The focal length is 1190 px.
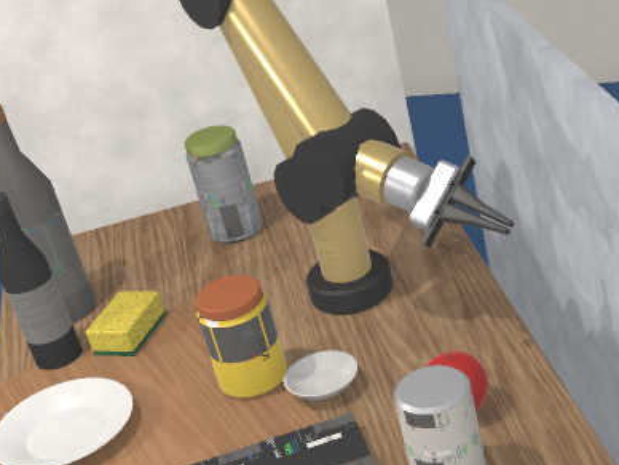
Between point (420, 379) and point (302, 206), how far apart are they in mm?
355

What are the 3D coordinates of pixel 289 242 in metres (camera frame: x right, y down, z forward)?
(-0.028, 0.014, 1.669)

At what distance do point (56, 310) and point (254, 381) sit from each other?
29.7 centimetres

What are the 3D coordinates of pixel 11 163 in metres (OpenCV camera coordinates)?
(-0.371, -0.085, 1.517)

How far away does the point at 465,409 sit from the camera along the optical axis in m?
1.10

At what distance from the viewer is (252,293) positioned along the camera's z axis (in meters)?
1.31

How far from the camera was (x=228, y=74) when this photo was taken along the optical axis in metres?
1.78

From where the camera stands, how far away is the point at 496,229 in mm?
1220

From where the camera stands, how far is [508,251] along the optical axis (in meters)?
1.84

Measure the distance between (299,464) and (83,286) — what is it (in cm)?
52.4

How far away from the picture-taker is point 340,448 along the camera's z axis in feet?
3.96

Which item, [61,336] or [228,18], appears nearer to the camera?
[228,18]

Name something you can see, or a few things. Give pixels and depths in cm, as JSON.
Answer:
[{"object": "jar", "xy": [241, 336], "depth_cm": 131.1}, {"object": "can", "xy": [441, 430], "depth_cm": 109.5}, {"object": "bottle", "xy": [39, 213], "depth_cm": 153.3}]

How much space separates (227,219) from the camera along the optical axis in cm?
168.0

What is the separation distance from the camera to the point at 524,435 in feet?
3.91

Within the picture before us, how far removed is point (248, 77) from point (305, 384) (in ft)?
1.19
